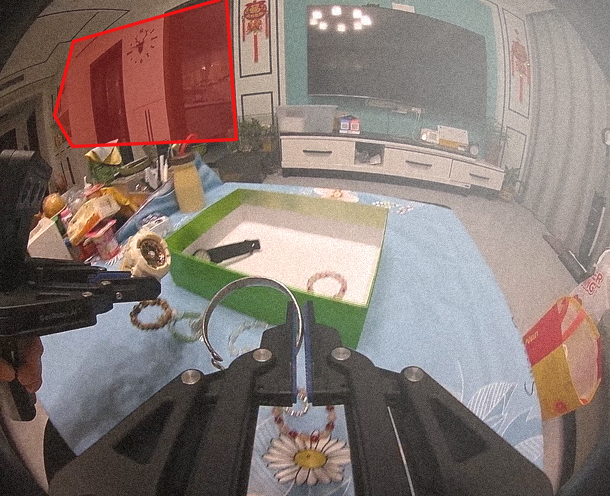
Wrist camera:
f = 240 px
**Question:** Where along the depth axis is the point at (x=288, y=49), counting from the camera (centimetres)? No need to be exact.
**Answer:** ~151 centimetres.

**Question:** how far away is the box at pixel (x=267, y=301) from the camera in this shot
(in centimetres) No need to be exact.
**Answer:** ~24 centimetres.

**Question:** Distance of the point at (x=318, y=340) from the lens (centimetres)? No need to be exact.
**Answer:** ~9 centimetres.

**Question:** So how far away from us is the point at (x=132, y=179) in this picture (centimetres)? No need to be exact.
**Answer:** ~50 centimetres.

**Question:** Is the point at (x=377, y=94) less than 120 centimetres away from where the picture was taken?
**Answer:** No.

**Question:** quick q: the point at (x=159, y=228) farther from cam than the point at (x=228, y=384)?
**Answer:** Yes.

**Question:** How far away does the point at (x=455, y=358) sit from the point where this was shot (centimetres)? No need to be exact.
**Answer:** ~21 centimetres.

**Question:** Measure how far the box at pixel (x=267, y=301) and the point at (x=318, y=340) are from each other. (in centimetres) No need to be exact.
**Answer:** ~15 centimetres.

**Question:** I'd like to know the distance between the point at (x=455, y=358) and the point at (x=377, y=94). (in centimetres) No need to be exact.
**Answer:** ~205 centimetres.

